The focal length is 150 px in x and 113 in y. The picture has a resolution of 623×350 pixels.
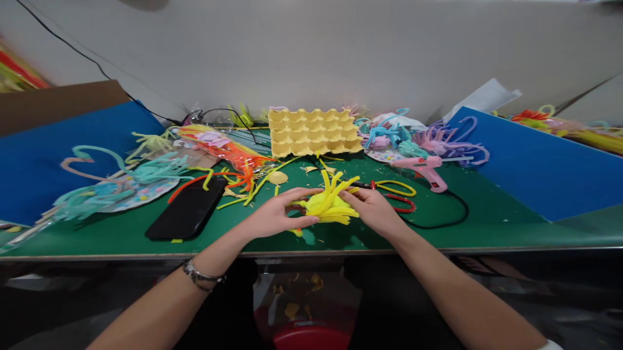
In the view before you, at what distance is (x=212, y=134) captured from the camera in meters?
0.429

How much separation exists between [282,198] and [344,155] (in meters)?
0.310

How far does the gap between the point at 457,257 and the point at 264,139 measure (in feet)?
3.335

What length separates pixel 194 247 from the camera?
24.4 cm

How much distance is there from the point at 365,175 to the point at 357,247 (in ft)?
0.721

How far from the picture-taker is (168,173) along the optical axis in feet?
1.156

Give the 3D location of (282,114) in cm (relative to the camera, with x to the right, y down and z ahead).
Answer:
(-7.3, -24.5, 47.3)

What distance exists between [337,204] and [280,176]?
19.2 cm

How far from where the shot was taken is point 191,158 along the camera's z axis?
404 mm

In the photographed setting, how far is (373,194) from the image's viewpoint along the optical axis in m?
0.222

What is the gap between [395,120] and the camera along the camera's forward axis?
456 mm

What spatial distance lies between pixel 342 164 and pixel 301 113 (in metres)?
0.246

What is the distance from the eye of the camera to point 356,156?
46.5 cm

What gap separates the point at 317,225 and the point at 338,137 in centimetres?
33.3

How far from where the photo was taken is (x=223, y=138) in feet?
1.359

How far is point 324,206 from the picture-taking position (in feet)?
0.629

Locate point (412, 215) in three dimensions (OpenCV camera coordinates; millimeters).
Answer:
(203, 105, 295)

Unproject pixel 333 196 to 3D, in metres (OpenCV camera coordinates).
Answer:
(0.032, 0.035, 0.182)
